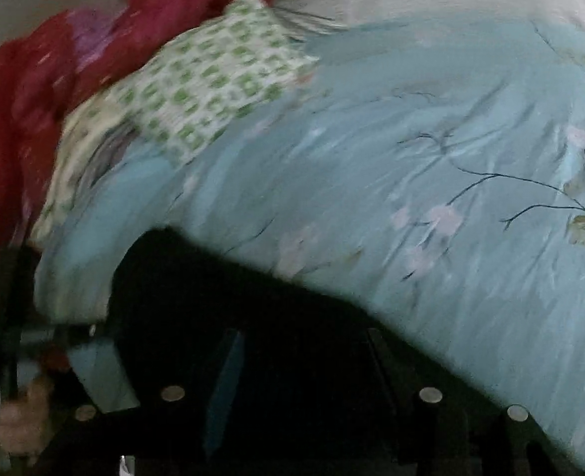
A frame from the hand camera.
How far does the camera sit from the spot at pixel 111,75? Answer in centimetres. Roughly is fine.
Somewhere near 44 centimetres.
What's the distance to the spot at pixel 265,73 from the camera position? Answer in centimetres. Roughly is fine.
Depth: 48 centimetres.
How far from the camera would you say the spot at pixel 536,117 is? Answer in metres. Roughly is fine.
About 0.22 metres.
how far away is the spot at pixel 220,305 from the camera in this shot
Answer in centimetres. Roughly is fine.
Maybe 21 centimetres.
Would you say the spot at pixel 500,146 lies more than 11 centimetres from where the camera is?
Yes
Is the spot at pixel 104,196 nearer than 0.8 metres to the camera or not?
Yes
